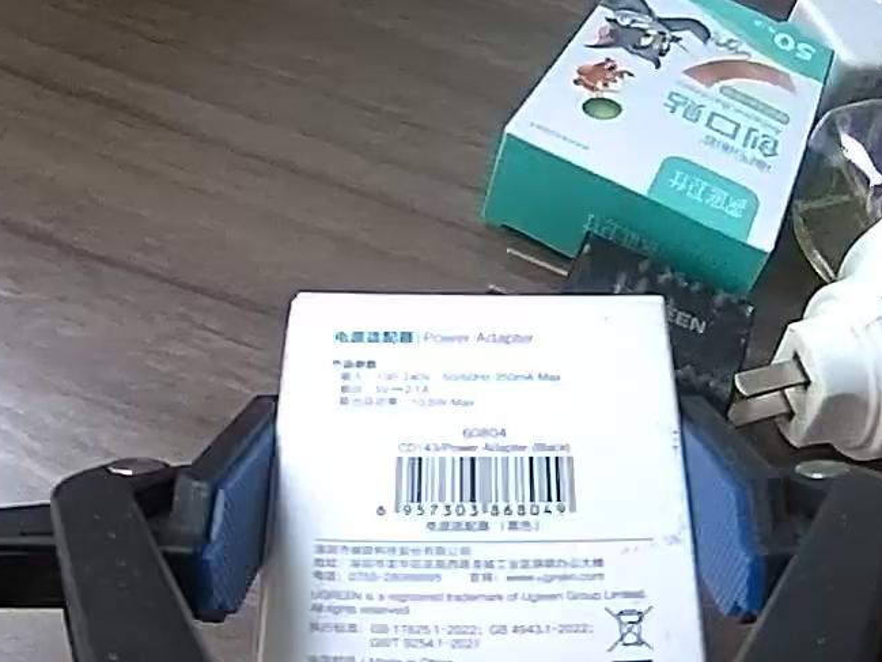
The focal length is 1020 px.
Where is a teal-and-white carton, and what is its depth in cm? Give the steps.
Pixel: (662, 135)
Edge pixels: (537, 85), (796, 172)
Size in pixels = √((796 - 537)² + (172 - 85)²) = 273 px
Real size ≈ 7.0 cm
Distance = focal length × real size / size in pixels = 1020 × 7.0 / 273 = 26.2 cm
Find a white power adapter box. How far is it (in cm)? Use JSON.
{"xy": [481, 496], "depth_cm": 13.0}
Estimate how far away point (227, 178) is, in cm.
25.5
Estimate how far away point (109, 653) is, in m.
0.068
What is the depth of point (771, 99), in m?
0.271
